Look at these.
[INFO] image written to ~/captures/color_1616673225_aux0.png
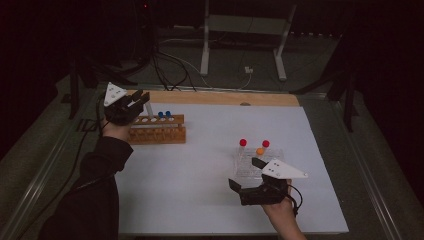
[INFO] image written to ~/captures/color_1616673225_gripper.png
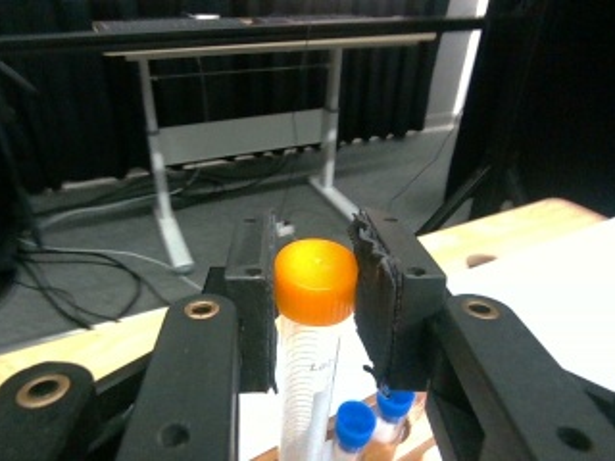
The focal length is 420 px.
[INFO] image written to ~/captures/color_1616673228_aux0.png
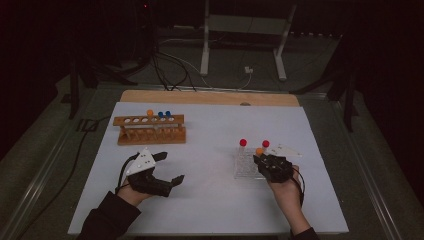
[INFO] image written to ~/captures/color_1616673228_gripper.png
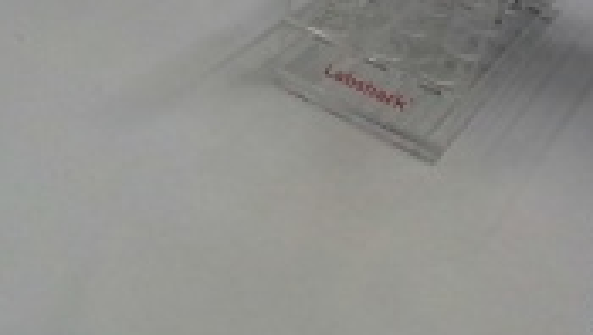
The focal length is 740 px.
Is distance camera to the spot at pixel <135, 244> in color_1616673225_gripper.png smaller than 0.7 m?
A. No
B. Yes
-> A. No
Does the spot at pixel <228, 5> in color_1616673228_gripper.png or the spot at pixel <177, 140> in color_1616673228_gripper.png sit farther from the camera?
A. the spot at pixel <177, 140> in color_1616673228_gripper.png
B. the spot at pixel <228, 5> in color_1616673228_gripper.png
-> B. the spot at pixel <228, 5> in color_1616673228_gripper.png
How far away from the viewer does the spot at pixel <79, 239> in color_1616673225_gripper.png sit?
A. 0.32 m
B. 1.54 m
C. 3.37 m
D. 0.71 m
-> B. 1.54 m
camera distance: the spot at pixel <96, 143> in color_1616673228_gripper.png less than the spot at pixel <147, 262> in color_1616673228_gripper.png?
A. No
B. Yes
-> A. No
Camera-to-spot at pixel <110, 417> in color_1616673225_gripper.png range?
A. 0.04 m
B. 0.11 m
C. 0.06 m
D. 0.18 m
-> C. 0.06 m
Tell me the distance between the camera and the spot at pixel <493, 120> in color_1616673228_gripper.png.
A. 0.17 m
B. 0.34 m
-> B. 0.34 m
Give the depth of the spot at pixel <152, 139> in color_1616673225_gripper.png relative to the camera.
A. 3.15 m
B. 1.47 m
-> B. 1.47 m
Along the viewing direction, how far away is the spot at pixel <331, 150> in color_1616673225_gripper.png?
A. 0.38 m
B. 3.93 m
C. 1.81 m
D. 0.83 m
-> C. 1.81 m
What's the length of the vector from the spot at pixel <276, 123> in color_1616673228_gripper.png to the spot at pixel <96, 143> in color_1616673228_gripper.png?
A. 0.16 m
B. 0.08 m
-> B. 0.08 m
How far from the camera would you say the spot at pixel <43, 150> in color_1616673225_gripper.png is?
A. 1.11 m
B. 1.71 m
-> B. 1.71 m
